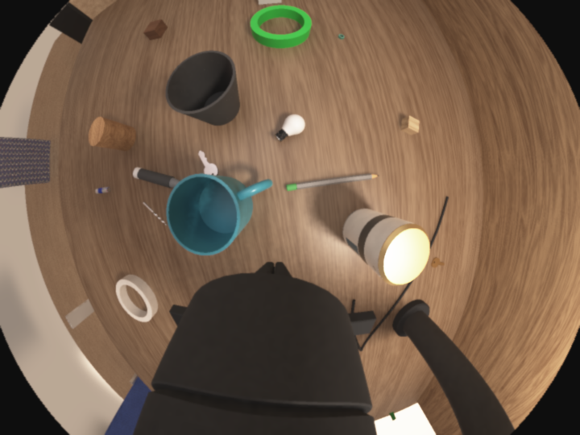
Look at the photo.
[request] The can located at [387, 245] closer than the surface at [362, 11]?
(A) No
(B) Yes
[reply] B
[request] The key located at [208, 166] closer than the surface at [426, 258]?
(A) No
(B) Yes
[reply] A
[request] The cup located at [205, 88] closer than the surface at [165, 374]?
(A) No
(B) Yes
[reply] A
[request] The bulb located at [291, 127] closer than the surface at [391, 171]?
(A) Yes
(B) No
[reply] A
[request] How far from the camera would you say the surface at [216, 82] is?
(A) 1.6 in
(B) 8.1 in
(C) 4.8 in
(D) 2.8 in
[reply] B
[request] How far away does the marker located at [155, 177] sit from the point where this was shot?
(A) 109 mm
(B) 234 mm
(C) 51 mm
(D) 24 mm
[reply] B
